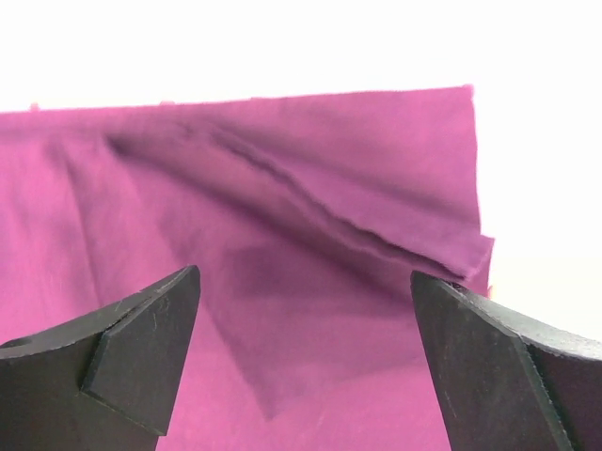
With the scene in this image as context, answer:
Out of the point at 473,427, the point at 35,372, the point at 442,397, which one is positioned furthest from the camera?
the point at 442,397

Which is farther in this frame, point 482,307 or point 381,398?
point 381,398

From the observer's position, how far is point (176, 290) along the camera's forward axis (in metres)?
0.124

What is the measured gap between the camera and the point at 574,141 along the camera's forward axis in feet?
0.555

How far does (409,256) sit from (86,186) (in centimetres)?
16.1

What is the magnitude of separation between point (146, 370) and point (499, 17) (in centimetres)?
19.5

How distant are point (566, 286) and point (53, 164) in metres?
0.257

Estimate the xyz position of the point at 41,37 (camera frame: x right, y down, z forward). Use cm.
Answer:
(-12.6, -9.2, 17.3)

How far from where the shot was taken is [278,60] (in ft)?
0.555

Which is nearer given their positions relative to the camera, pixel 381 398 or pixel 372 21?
pixel 372 21

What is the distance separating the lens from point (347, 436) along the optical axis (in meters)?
0.204

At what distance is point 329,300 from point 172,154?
106 mm

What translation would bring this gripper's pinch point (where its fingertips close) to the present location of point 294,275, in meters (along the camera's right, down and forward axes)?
(-0.005, 0.004, 0.037)

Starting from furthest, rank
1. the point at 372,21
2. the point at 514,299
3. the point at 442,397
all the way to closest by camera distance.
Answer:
the point at 514,299, the point at 372,21, the point at 442,397

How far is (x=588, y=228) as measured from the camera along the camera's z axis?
0.579 ft

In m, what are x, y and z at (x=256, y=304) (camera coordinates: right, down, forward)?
(-0.027, 0.038, 0.191)

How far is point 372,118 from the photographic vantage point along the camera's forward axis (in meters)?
0.172

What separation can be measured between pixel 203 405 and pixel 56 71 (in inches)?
7.31

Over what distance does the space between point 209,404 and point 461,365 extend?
15.2cm

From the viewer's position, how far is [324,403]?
20.0 cm

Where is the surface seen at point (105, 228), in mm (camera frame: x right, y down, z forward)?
(-101, -1, 183)

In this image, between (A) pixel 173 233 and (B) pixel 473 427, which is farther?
(A) pixel 173 233

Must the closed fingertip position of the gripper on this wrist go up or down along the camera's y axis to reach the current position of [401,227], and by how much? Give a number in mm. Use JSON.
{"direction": "up", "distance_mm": 20}

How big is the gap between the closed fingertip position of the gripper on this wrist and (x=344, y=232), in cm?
4.1

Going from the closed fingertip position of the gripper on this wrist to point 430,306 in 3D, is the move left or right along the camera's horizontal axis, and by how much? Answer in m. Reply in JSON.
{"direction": "right", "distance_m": 0.043}

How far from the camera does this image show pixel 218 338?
19.5cm

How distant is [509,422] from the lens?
0.078m
